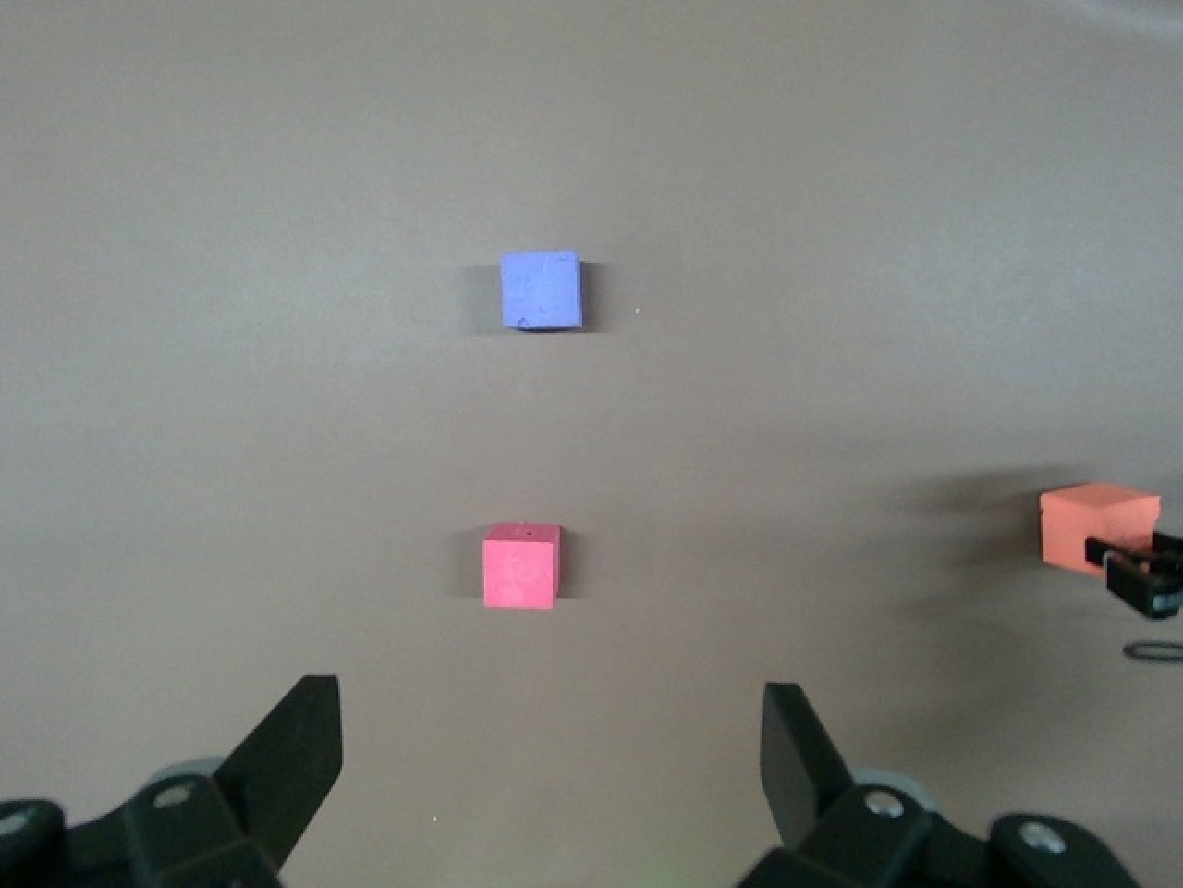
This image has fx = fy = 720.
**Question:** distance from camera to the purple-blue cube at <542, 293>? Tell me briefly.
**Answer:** Looks like 57.7 cm.

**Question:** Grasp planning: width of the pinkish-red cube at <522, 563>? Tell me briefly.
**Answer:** About 6.8 cm.

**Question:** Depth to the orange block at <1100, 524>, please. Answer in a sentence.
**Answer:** The orange block at <1100, 524> sits about 57.3 cm away.

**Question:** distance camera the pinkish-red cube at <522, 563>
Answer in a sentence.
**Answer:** It's roughly 60.9 cm from the lens.

